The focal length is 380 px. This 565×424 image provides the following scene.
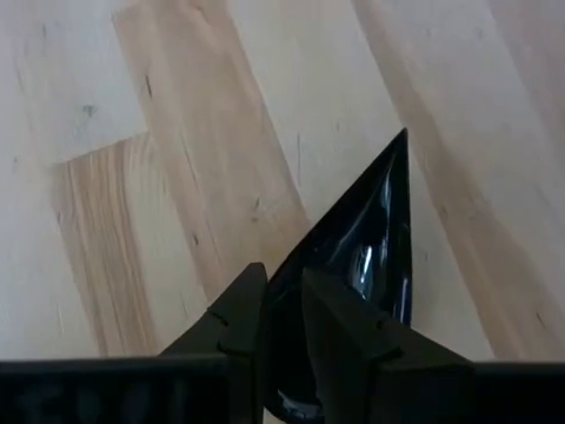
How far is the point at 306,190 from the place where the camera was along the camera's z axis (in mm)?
138

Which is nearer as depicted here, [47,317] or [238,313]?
[238,313]

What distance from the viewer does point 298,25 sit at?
0.468 ft

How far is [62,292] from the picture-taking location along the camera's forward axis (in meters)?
0.132

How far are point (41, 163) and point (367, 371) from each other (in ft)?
0.440

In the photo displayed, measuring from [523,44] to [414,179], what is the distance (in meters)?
0.064

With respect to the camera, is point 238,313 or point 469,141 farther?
point 469,141

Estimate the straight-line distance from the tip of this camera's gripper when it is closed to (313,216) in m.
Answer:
0.034

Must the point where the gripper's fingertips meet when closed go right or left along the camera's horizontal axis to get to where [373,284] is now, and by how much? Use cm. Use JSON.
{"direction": "right", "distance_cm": 2.7}

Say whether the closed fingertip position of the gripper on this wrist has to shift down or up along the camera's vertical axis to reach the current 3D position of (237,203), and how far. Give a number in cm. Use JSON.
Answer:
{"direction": "up", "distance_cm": 2.3}

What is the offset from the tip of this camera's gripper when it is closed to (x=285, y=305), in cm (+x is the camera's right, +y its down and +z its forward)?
(-0.1, 0.9, 0.9)

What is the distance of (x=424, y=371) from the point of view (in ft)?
0.154

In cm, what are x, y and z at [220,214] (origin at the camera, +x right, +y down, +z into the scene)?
(-2.2, 0.1, 13.6)

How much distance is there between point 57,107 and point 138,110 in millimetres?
31

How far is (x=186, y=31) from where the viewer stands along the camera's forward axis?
14.1cm

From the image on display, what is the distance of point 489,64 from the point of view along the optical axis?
0.472 feet

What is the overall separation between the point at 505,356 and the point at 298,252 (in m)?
0.082

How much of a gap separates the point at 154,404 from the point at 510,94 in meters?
0.155

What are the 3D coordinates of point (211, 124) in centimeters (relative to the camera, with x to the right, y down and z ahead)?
(-2.6, -3.2, 13.8)

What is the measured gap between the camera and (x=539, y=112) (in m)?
0.143

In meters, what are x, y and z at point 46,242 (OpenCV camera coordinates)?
(-0.087, 0.011, 0.133)

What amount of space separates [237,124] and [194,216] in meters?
0.037

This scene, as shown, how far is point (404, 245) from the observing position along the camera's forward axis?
12.3 cm

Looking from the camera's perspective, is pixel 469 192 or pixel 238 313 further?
pixel 469 192

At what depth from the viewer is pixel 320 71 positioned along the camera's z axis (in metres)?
0.141
